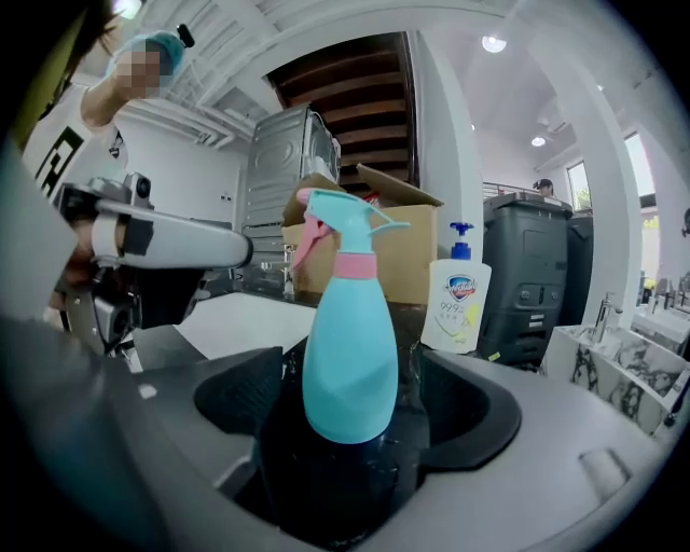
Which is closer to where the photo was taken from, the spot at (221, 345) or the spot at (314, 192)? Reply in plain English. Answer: The spot at (314, 192) is nearer.
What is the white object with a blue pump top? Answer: It is a pump bottle with a printed label on its front.
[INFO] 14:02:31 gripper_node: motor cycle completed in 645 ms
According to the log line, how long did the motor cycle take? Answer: 645 ms
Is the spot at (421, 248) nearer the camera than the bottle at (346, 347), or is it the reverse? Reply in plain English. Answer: The bottle at (346, 347), by the look of it.
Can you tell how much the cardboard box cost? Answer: No, the photo doesn't show what the box cost.
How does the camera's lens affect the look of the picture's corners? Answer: The wide fisheye-style view leaves the corners dark and the edges curved.
